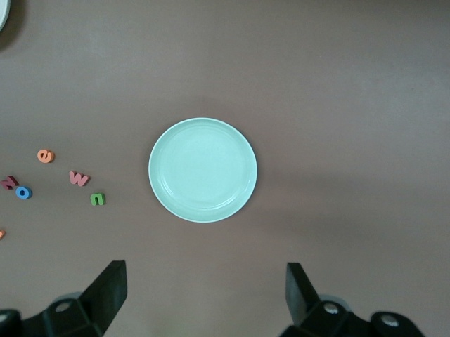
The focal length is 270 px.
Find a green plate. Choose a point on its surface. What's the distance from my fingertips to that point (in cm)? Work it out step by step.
Where the fingertips would meet: pixel (208, 268), depth ~ 16.4 cm
Green plate: pixel (204, 171), depth ~ 52.2 cm
Forward = object depth - fingertip depth = 52.2 - 16.4 = 35.8 cm
Right of the fingertips ~ -3.2 cm
Down from the fingertips ~ -5.6 cm
Distance = sqrt(forward**2 + right**2 + down**2) = sqrt(35.8**2 + (-3.2)**2 + (-5.6)**2) = 36.4 cm
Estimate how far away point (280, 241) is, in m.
0.558
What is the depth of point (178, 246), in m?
0.561
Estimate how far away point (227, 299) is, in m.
0.590
